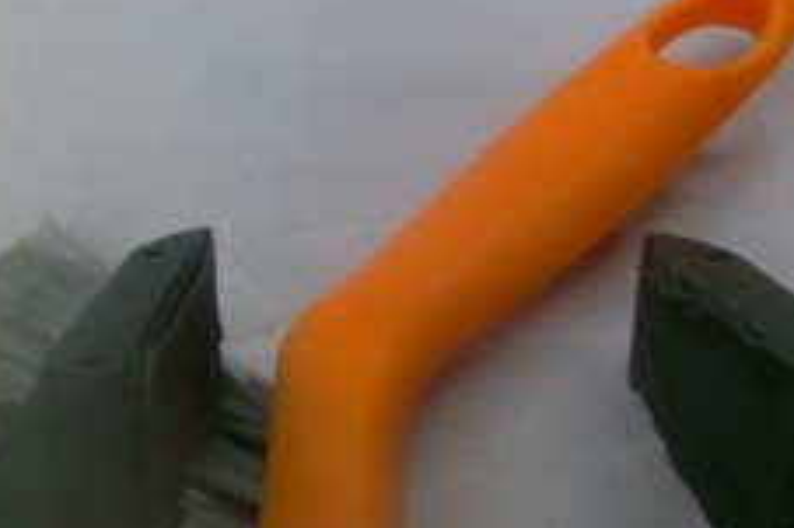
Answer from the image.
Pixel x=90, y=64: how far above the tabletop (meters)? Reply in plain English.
It's 0.000 meters up.
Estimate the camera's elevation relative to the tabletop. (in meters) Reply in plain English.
The camera is at 0.112 meters.
